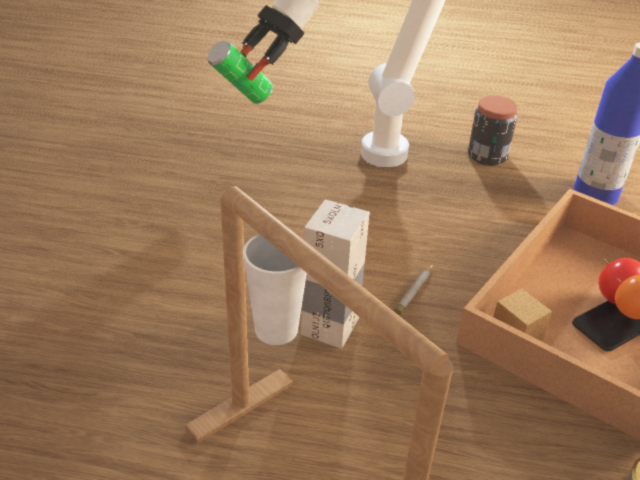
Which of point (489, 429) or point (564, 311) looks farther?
point (564, 311)

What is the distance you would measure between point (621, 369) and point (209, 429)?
24.16 inches

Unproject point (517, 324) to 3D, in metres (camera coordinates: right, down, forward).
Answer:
(0.294, 0.126, 1.109)

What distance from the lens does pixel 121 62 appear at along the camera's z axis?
184.3 cm

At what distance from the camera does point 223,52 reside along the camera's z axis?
1315 millimetres

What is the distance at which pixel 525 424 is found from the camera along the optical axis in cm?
103.2

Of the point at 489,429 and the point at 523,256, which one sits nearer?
the point at 489,429

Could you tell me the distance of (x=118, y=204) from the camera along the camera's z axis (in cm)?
139.0

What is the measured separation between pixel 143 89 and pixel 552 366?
1142 mm

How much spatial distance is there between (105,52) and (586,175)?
1.200 metres

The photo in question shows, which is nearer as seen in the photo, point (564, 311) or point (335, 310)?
point (335, 310)

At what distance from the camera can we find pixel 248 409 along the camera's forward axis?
3.363ft

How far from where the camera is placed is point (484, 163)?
5.030 feet

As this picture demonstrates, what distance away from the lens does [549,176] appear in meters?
1.518

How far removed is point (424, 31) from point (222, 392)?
749 millimetres

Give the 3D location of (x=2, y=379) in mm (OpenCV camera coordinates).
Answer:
(-452, 199, 1059)

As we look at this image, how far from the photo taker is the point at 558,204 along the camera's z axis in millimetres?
1314
